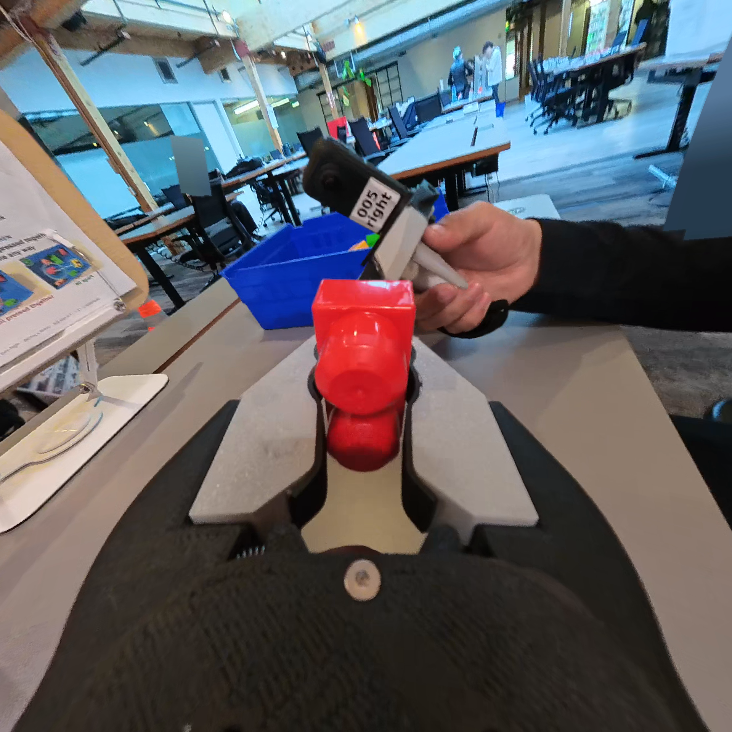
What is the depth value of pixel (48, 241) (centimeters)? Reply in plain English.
Along the camera's viewing axis, pixel (48, 241) is 32.2 centimeters out.
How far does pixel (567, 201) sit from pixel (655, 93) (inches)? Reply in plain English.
The Euclidean distance from pixel (655, 93) to pixel (567, 201) measures 164.0 inches.
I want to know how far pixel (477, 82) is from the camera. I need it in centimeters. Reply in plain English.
The z-distance from the camera to pixel (477, 82) is 460.4 centimeters.
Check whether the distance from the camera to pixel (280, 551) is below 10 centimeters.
yes
